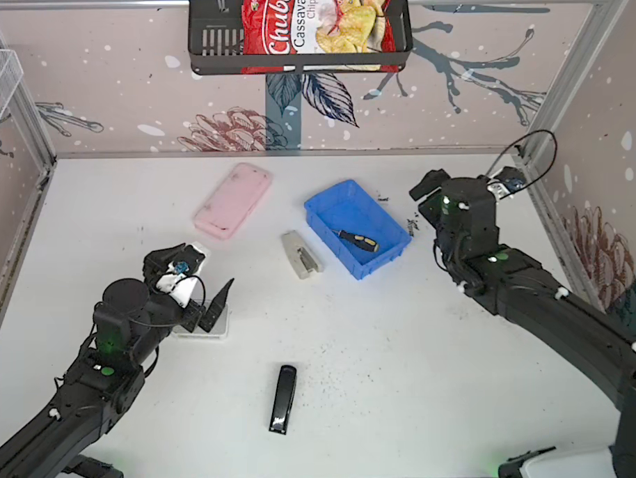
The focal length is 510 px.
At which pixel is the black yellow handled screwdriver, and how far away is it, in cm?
(367, 243), 103.6 cm
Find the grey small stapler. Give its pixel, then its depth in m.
(303, 263), 1.002 m
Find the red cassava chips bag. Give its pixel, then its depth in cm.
(287, 11), 89.1 cm
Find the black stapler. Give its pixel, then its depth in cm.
(280, 419), 81.0 cm
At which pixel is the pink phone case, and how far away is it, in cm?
(230, 198), 113.1 cm
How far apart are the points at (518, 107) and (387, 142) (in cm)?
30.6
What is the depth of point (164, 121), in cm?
121.4
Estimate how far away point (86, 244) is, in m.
1.077
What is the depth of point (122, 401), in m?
0.614
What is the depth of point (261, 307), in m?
0.961
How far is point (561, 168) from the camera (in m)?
1.145
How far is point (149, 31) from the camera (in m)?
1.025
